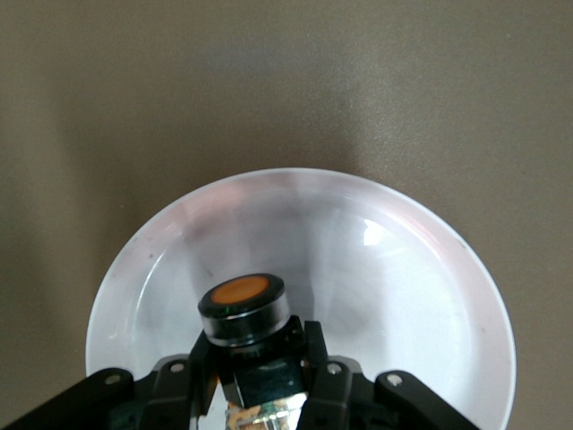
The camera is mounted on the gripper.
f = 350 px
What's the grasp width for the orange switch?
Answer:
about 3.3 centimetres
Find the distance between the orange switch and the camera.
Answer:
about 12.7 centimetres
